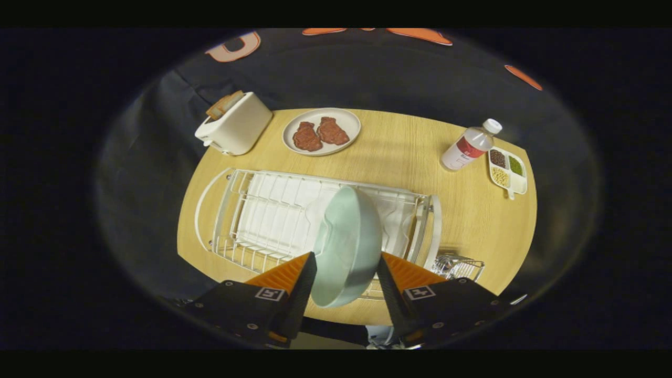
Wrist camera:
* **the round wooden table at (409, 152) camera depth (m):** 0.36
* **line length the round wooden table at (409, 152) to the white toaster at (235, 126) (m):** 0.44
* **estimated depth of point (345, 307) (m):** 0.29
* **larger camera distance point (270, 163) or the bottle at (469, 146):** point (270, 163)
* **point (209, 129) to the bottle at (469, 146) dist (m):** 0.57
